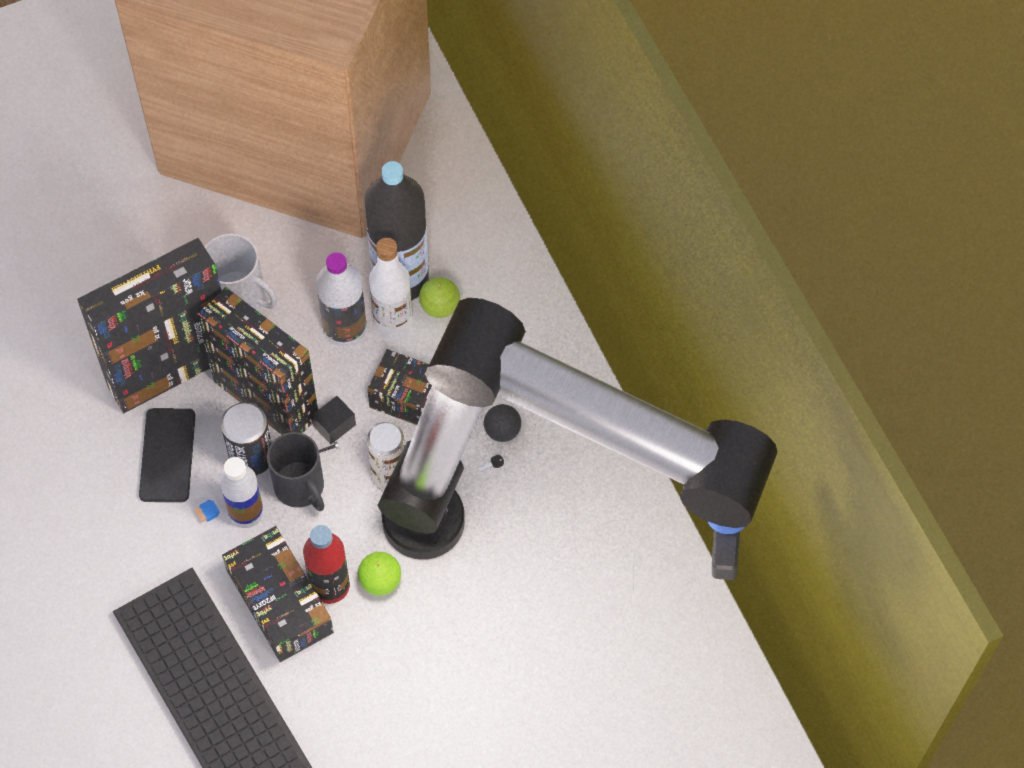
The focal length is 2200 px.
depth from camera for the surface at column 887, row 426 -> Approximately 4.22 m
From the camera, how far is the block at column 333, row 420? -> Approximately 3.27 m
please estimate depth for the bottle at column 326, row 565 -> Approximately 3.06 m
Quick one: depth of the surface at column 82, row 654? -> Approximately 3.14 m
Need depth of the surface at column 331, row 76 from the camera. -> Approximately 3.08 m
How far back from the lens is the surface at column 282, row 58? -> Approximately 3.08 m
distance from the block at column 333, row 420 to the bottle at column 326, row 565? -> Approximately 0.29 m
Calculate the distance from the surface at column 282, row 764 to the surface at column 82, row 654. -> Approximately 0.34 m
